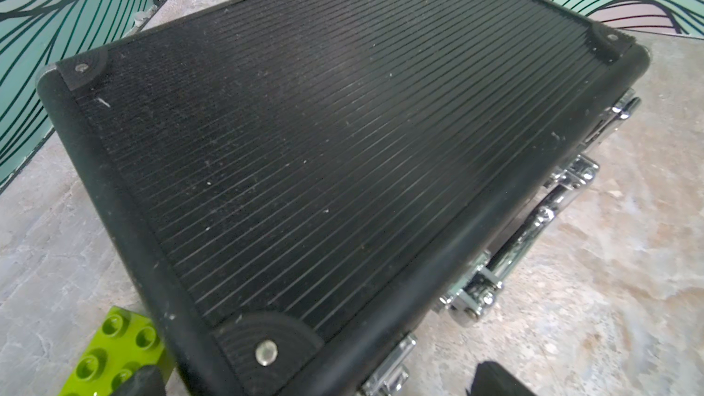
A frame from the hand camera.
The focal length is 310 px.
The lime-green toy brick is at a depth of 13.6cm.
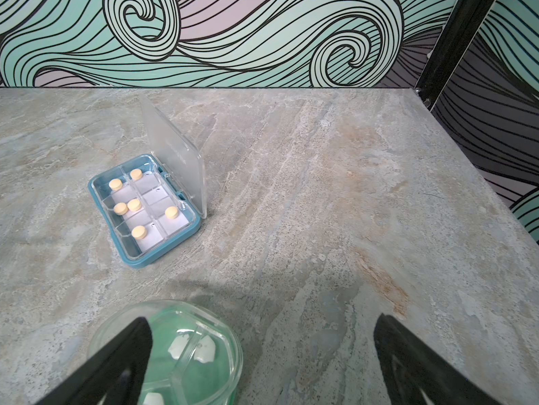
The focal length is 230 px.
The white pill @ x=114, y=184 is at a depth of 23.5cm.
